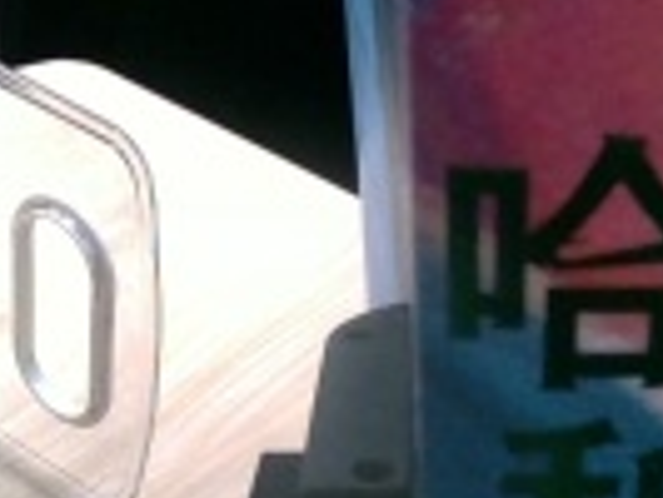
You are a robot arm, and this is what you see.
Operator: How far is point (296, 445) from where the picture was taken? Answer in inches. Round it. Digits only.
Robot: 17
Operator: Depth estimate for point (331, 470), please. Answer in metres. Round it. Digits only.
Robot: 0.08
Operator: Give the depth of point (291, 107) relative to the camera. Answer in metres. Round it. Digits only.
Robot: 1.32
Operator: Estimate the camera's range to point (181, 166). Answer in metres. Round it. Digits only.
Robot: 0.62
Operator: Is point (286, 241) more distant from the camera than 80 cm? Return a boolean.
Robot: False
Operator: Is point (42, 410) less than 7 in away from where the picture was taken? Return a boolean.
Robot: False
